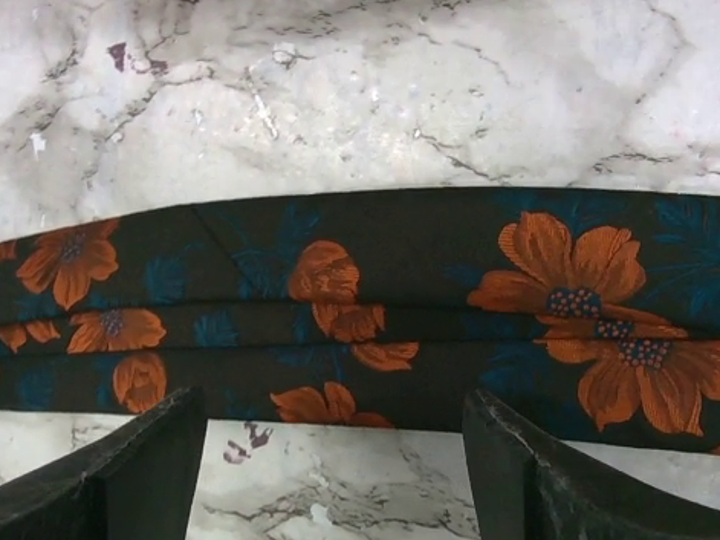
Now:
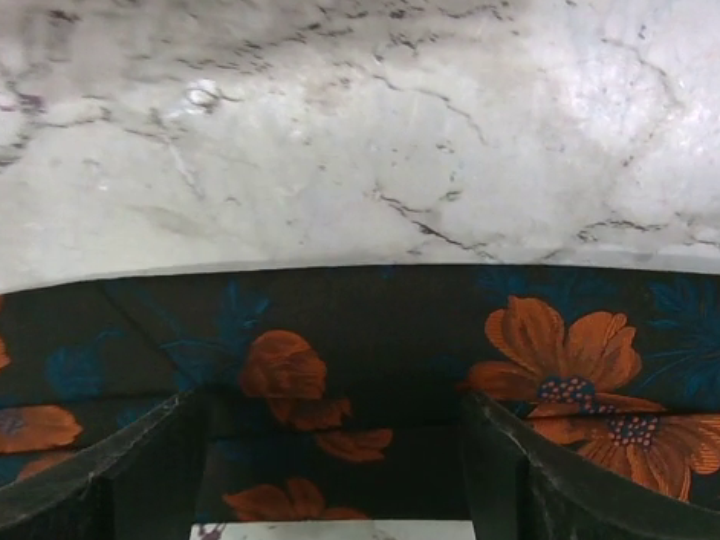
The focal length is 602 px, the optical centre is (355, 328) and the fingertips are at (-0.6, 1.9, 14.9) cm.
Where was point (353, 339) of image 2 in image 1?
[386, 252]
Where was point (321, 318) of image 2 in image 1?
[360, 232]
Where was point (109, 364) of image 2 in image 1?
[192, 271]
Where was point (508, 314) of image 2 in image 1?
[520, 227]
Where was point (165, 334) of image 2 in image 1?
[236, 245]
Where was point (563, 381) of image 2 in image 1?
[570, 292]
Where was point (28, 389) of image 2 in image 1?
[129, 291]
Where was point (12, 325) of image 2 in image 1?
[125, 238]
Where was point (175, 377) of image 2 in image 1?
[240, 283]
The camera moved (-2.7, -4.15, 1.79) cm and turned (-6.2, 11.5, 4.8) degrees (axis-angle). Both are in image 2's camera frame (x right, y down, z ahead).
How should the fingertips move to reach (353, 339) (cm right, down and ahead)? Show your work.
Match in image 1: (386, 252)
Lens distortion: small
Without the rotation = (386, 252) rotated by (6.2, -11.5, -4.8) degrees = (254, 186)
Parallax in y = 186 − 339 = -153 px
Pixels from centre = 186 − 328 = -142 px
Depth = (focal length × move down − pixels from centre × move ahead) / parallax = (602 × (-4.15) − (-142) × 1.79) / (-153) = (-2498.3 − (-254.18)) / (-153) = -2244.12 / (-153) = 14.7 cm
Right of the camera = (x − centre x) × depth / focal length = (353 − 355) × 14.7 / 602 = 0.0 cm
Down from the camera = (y − centre y) × depth / focal length = (339 − 328) × 14.7 / 602 = 0.3 cm
Offset = (right, down, depth) − fingertips = (0.0, 0.3, 14.7) − (-0.6, 1.9, 14.9) = (0.6, -1.6, -0.2) cm
Between the fingers? maybe
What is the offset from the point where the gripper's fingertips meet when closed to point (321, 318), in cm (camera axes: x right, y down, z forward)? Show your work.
Match in image 1: (360, 232)
Lens distortion: small
Without the rotation = (360, 232) rotated by (6.2, -11.5, -4.8) degrees = (225, 166)
Parallax in y = 166 − 318 = -152 px
Pixels from centre = 166 − 328 = -162 px
Depth = (focal length × move down − pixels from centre × move ahead) / parallax = (602 × (-4.15) − (-162) × 1.79) / (-152) = (-2498.3 − (-289.98)) / (-152) = -2208.32 / (-152) = 14.5 cm
Right of the camera = (x − centre x) × depth / focal length = (321 − 355) × 14.5 / 602 = -0.8 cm
Down from the camera = (y − centre y) × depth / focal length = (318 − 328) × 14.5 / 602 = -0.2 cm
Offset = (right, down, depth) − fingertips = (-0.8, -0.2, 14.5) − (-0.6, 1.9, 14.9) = (-0.2, -2.1, -0.4) cm
Between the fingers? maybe
